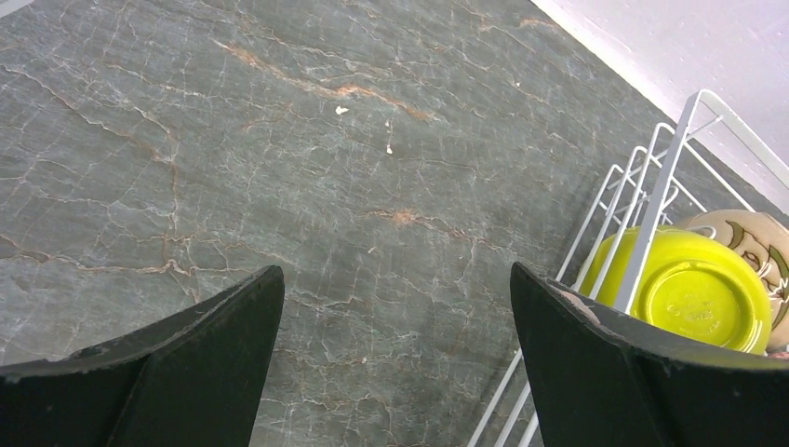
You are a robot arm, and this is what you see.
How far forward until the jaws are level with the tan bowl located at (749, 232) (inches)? Approximately 3.7 in.
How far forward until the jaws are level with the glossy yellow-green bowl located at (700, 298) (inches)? Approximately 1.3 in.
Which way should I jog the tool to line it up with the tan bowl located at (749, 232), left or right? Right.
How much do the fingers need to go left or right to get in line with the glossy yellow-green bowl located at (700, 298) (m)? 0.177 m right.
